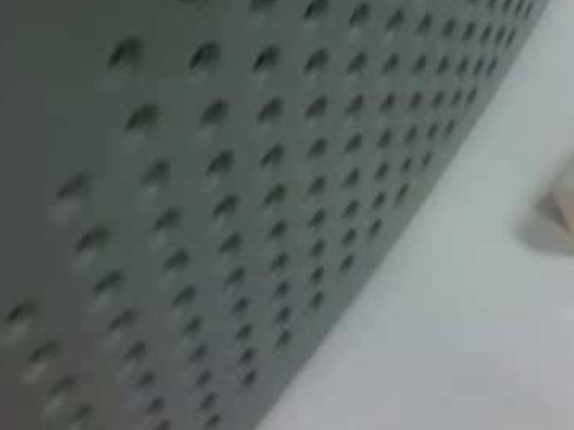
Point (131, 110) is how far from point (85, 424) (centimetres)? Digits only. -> 4.9
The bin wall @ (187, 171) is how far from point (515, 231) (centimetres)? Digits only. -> 14.6
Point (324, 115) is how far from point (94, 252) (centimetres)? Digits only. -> 4.8
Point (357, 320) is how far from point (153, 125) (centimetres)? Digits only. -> 13.7
